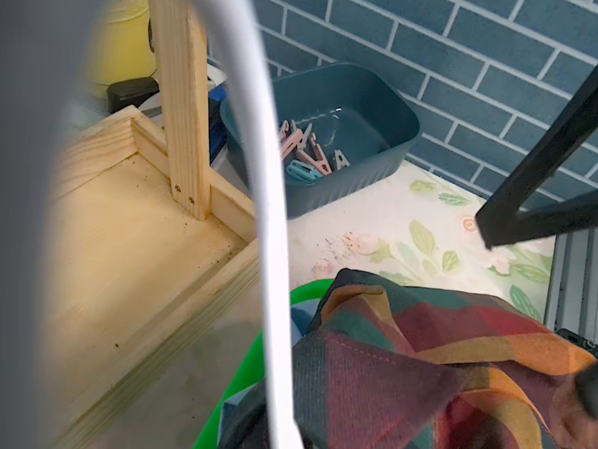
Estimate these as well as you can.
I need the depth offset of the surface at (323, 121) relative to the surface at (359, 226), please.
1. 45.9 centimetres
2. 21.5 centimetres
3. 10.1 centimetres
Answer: 3
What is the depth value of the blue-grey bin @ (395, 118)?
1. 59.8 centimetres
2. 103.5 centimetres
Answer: 1
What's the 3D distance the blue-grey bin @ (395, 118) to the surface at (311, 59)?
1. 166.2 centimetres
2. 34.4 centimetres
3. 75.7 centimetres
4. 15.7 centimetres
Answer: 4
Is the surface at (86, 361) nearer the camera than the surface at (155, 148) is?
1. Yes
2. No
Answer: 1
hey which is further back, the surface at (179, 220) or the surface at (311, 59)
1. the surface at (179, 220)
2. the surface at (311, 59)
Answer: 2
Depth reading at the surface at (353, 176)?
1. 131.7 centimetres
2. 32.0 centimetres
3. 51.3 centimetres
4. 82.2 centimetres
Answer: 3
